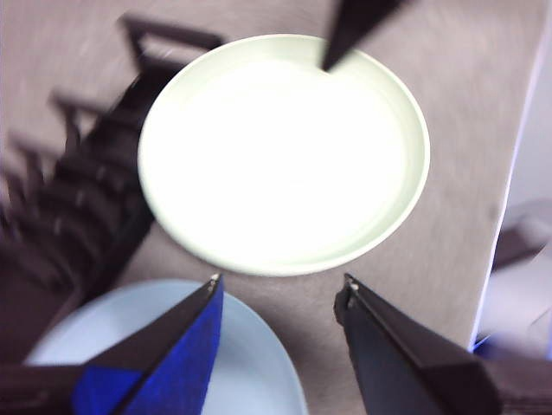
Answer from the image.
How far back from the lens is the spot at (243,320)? 11.2 inches
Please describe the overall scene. A pale green plate and a light blue plate rest on a greyish surface, with a dark, blurry rack to their left. The fingers of a gripper, one with a blue part, extend into view from the bottom. A dark, pointed object reaches in from the top, over the edge of the green plate.
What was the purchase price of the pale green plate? The photo does not show what the pale green plate cost, so I cannot tell.
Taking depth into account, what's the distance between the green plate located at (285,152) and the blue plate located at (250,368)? 6.4 inches
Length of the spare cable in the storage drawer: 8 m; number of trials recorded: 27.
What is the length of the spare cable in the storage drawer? 8 m
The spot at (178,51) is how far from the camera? 17.2 inches
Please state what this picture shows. The picture shows a pale green plate and a light blue plate on a greyish surface, beside a dark rack, with gripper fingers at the lower edge.
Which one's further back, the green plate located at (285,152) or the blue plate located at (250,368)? The green plate
